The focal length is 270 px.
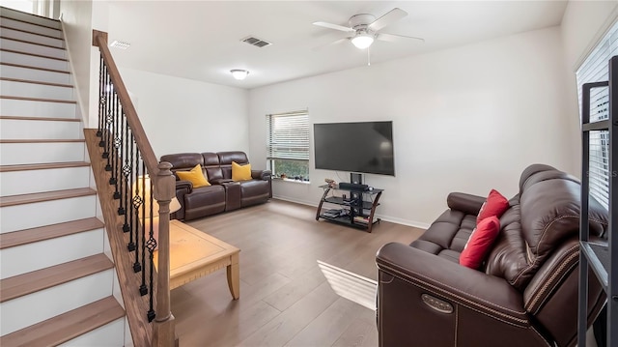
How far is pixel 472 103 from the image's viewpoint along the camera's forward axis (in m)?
3.63

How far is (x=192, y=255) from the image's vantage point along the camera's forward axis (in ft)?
7.11

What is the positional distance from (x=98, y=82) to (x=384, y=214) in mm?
4072

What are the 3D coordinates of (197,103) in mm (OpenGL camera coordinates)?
(-2391, 1490, -5887)

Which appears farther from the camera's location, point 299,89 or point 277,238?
point 299,89

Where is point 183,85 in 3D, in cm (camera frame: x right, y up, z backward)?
(-256, 180, -563)

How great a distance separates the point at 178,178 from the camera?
5008 mm

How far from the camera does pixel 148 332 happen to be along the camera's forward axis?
1372 mm

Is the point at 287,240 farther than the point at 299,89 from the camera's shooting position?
No

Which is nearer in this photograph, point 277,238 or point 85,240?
point 85,240

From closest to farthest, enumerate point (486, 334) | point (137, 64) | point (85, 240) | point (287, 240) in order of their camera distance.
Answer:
point (486, 334) → point (85, 240) → point (287, 240) → point (137, 64)

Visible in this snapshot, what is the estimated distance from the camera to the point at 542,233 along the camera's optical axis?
1171mm

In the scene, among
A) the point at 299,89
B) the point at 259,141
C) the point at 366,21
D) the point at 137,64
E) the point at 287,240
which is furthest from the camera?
the point at 259,141

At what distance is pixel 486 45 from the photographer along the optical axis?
138 inches

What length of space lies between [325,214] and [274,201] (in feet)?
6.05

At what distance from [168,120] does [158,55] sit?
159 cm

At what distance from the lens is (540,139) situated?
10.6 feet

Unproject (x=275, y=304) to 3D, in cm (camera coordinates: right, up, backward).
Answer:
(-27, -106, -223)

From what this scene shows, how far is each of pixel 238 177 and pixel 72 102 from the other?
11.3ft

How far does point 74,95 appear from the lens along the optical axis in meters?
2.63

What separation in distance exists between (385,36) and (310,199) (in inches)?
140

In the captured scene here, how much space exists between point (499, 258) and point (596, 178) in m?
1.22

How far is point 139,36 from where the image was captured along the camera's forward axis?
3.40 m
